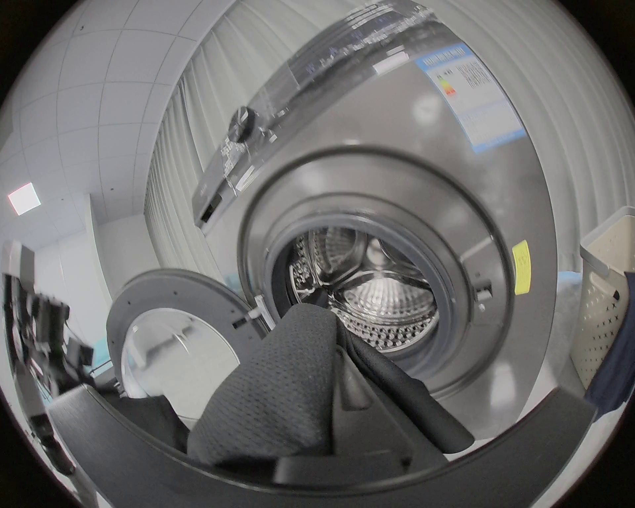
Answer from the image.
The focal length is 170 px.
Which sits closer to the camera, the surface at [429, 248] or the surface at [282, 182], in this frame? Reply in plain English.

The surface at [429, 248] is closer.

how far behind the surface at [433, 181], depth-wise, is the surface at [332, 276]? Roughly is fine. Reply in plain English.

It's 47 cm farther away.

Tell which is farther away: the surface at [386, 189] or the surface at [198, 255]. Reply in plain English.

the surface at [198, 255]

In the actual world, the surface at [386, 189] is how far from the surface at [433, 181]? Roughly is fine. Reply in plain English.

Close to 5 cm.

I want to know how far the surface at [440, 195] is from the camera. Roughly is fine. Reply in plain English.

14 cm, roughly.

